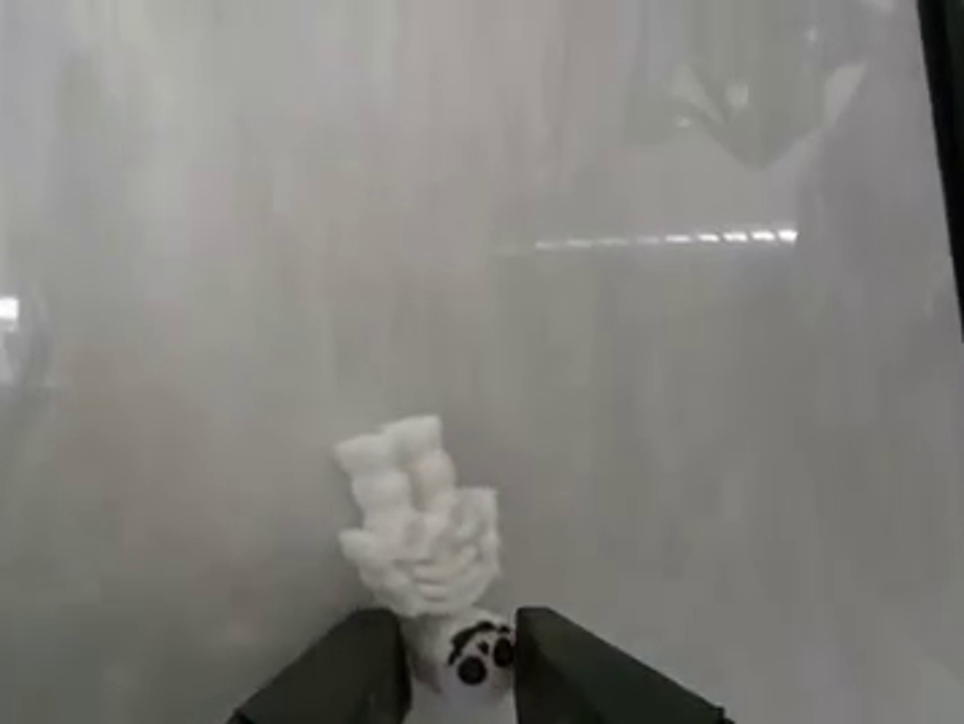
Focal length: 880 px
1. Distance from the end of the fingers to the white skeleton trinket @ (419, 541), please.
Around 1.5 cm.
